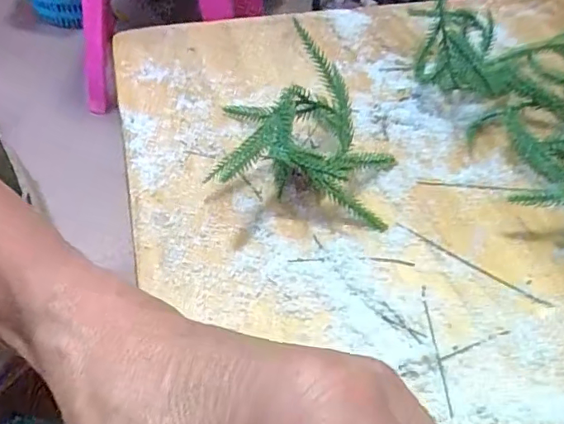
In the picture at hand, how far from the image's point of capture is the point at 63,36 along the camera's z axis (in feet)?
6.350

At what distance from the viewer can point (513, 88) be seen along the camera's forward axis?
411mm

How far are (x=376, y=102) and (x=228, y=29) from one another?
0.173 m

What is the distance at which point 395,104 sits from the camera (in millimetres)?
413

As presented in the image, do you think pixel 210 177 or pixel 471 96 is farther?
pixel 471 96

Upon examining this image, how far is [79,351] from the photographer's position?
14.7cm

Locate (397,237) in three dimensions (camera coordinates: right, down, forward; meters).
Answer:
(0.070, 0.015, 0.320)

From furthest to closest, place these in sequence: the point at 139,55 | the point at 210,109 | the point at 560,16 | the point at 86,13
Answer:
the point at 86,13 → the point at 560,16 → the point at 139,55 → the point at 210,109

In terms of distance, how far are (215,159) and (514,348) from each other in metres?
0.215

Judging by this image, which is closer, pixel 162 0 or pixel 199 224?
pixel 199 224

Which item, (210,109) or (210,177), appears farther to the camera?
(210,109)

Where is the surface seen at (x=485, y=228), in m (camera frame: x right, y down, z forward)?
(0.126, 0.010, 0.330)

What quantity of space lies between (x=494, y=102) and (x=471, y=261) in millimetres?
161

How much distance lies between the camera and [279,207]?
335mm

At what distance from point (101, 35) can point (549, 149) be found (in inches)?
60.37

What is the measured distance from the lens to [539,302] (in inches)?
11.61

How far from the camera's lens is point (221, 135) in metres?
0.377

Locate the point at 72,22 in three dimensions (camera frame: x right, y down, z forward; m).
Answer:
(-0.702, -0.633, 1.755)

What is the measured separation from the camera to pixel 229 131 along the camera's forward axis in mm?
382

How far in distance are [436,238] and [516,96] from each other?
158 millimetres

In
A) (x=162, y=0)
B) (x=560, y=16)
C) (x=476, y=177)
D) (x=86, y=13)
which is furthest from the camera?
(x=86, y=13)

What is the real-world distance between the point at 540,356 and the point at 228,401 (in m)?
0.210

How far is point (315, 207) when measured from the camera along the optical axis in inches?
13.02
